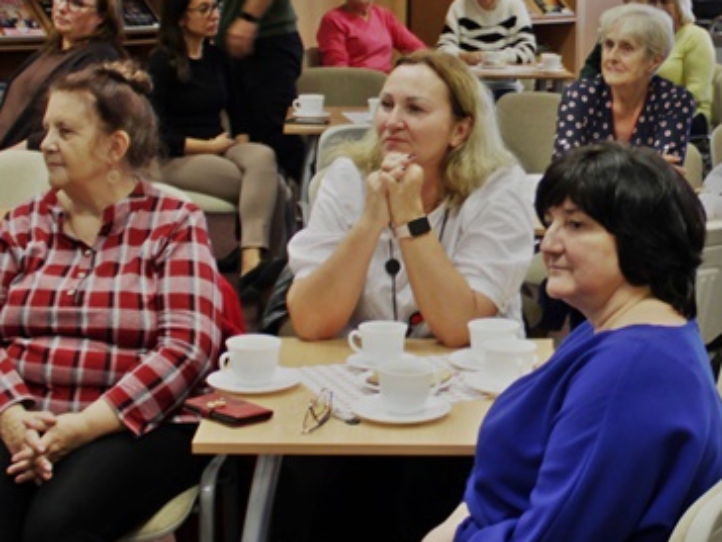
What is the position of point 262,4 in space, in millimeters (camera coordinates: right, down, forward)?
(-424, -1139, 7724)

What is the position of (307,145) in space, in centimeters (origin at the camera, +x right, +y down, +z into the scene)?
(-22, -51, 735)

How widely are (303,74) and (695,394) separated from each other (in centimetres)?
552

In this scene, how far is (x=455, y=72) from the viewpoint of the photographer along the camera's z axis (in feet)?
12.4

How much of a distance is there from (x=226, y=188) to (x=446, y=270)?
11.5ft

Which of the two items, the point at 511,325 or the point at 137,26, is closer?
the point at 511,325

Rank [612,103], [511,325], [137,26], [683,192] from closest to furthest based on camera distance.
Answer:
[683,192], [511,325], [612,103], [137,26]

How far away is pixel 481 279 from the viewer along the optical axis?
3.68 m

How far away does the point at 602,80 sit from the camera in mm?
5696

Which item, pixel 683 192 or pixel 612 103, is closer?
pixel 683 192

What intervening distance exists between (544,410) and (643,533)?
0.77 ft

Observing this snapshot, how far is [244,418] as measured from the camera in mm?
3088

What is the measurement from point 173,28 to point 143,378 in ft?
11.6

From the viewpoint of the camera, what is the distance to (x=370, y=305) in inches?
147

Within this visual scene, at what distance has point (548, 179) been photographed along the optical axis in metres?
2.81

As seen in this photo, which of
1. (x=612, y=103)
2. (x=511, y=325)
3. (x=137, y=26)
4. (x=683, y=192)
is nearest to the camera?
(x=683, y=192)

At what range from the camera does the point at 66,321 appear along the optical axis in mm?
3593

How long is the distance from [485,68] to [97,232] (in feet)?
17.7

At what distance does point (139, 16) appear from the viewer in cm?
881

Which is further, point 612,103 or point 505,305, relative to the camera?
point 612,103

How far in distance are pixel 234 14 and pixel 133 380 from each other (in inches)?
178

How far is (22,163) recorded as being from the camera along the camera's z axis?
209 inches

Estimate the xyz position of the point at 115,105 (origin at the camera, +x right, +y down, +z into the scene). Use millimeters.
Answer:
(-488, -331, 3648)
